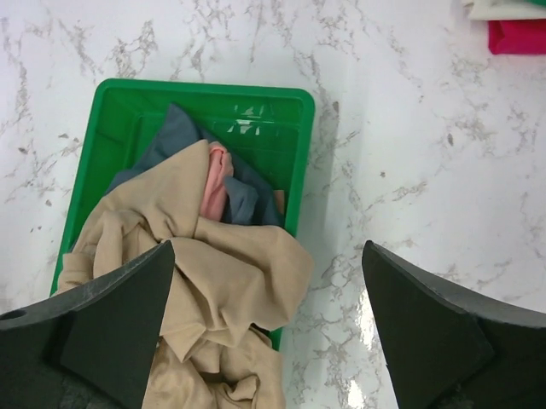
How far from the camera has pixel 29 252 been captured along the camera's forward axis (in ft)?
1.395

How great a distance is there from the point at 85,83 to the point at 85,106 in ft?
0.106

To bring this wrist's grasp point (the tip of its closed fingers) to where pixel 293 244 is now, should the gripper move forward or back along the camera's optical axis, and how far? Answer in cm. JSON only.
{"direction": "forward", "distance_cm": 15.0}

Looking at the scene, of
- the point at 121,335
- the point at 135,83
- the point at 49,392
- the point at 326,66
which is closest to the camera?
the point at 49,392

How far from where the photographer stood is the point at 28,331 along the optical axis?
0.061 metres

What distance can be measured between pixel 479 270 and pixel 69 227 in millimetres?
424

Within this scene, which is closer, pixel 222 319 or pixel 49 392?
pixel 49 392

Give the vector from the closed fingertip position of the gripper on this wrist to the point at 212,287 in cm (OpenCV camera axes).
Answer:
(-4.6, 4.7, 12.4)

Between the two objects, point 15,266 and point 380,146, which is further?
point 15,266

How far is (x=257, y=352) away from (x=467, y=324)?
24.4cm

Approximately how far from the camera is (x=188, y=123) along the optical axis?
0.377 metres

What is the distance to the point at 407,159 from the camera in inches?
14.14

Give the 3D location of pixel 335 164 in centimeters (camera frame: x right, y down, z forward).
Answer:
(7.2, -4.6, 37.2)

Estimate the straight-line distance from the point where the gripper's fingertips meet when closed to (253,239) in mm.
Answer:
151

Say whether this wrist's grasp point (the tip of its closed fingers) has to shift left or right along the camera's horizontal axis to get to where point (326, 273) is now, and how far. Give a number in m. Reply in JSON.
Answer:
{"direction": "right", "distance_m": 0.061}

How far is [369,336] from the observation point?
34.0cm

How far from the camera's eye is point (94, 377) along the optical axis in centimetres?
8.3

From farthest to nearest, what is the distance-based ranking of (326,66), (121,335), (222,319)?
(326,66), (222,319), (121,335)

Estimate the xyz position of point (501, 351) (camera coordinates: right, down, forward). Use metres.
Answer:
(0.042, 0.027, 0.060)

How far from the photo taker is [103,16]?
45.9 cm

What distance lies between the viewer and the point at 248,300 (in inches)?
10.99

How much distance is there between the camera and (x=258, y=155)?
387 millimetres

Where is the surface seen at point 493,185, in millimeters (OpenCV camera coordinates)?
(229, -21, 340)

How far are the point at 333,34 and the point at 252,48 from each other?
3.91 inches

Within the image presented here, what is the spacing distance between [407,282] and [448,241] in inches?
10.93

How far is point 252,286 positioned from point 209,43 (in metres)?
0.315

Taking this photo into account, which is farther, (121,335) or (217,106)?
(217,106)
